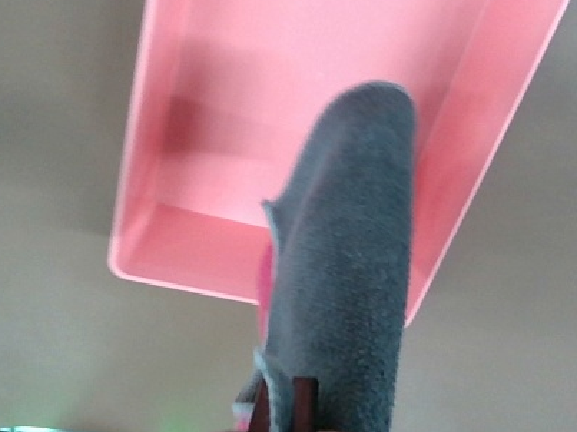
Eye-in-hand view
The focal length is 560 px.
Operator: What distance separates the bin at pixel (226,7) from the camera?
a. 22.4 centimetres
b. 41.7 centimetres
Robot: b
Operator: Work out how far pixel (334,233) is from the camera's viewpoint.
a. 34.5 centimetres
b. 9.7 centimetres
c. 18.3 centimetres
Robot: c
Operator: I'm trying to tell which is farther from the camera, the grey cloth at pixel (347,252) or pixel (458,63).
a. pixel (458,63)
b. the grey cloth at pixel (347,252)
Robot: a
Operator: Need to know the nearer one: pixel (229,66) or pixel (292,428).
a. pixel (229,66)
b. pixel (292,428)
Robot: b
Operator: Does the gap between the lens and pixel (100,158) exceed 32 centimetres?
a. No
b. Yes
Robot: b
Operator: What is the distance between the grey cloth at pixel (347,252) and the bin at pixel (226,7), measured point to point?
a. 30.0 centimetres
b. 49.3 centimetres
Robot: a
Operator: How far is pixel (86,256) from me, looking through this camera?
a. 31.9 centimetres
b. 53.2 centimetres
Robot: b
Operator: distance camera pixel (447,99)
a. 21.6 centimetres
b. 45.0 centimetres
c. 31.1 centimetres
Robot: b
